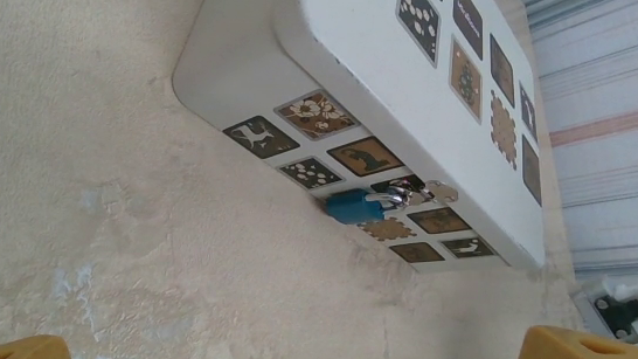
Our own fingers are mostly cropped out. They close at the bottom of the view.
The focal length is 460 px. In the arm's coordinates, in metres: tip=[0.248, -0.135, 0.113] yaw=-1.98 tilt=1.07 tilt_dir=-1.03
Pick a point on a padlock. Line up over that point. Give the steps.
Padlock: at (355, 207)
Going straight down, the gripper lands at: (81, 347)
Gap right in the picture: about 0.126 m
Gap up in the picture: about 0.073 m
Picture right, in the arm's axes = (cos(yaw), sin(yaw)) = (cos(-1.98), sin(-1.98)) = (-0.398, -0.917)
Picture up, in the arm's axes = (-sin(yaw), cos(yaw)) = (0.917, -0.398)
Move = gap right * picture right + gap up * picture up = 0.126 * (-0.398, -0.917) + 0.073 * (0.917, -0.398) = (0.017, -0.145) m
New position = tip + move = (0.248, -0.135) + (0.017, -0.145) = (0.265, -0.280) m
Distance to move = sqrt(0.017^2 + (-0.145)^2) = 0.146 m
Lined up to begin with (within 0.02 m)? 0.146 >= 0.02, so no
